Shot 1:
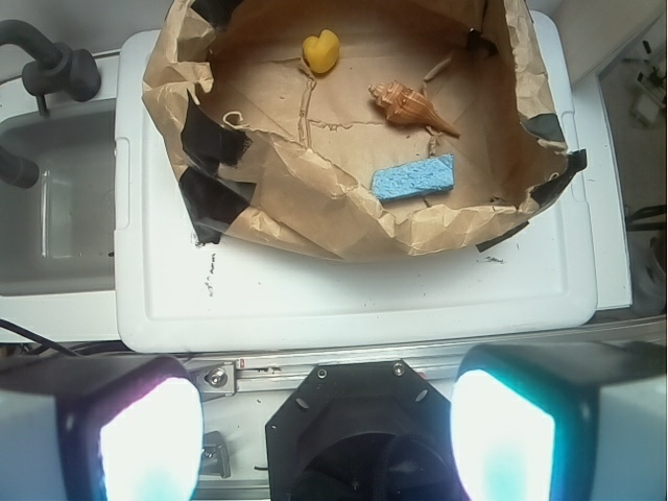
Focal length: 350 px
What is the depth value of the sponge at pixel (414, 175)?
276 millimeters

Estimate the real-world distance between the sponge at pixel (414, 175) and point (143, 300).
242 millimeters

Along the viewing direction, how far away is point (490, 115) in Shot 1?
297 millimeters

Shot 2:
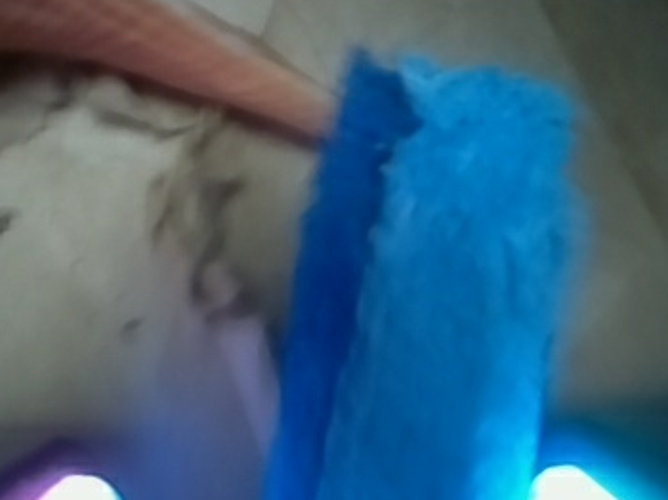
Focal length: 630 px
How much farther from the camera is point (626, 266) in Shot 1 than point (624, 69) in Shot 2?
196 millimeters

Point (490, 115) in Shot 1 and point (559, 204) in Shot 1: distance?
98 millimeters

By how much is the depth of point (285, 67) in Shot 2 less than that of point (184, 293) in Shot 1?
208 millimeters

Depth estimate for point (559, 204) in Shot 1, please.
285 millimeters

